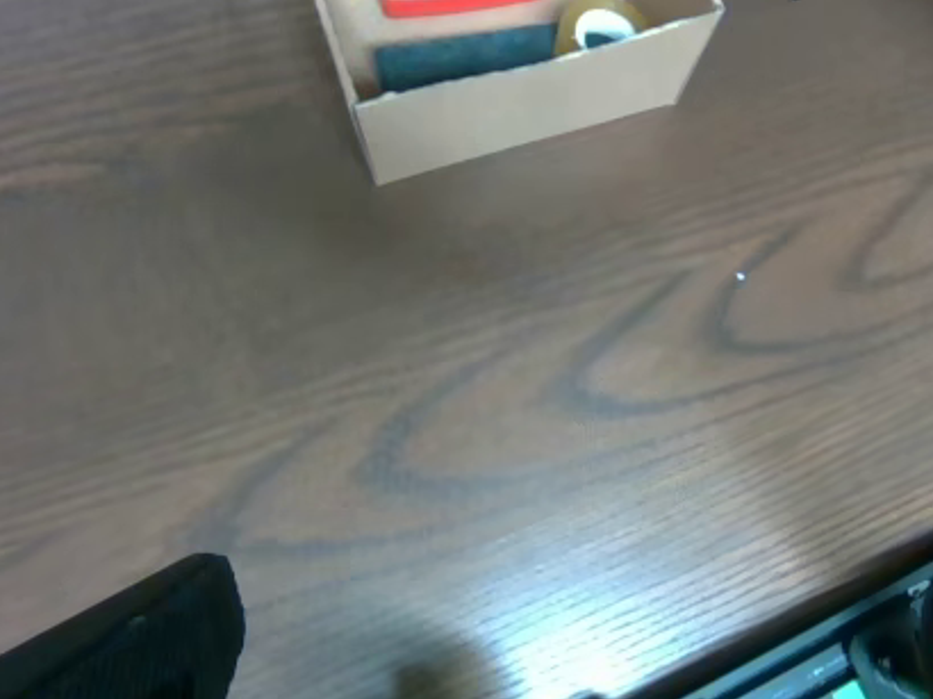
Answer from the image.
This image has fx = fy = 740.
axial distance tip to the box near <449, 121> ... 12.5 inches
end effector lateral offset to the box near <449, 121> ... 2.5 inches left
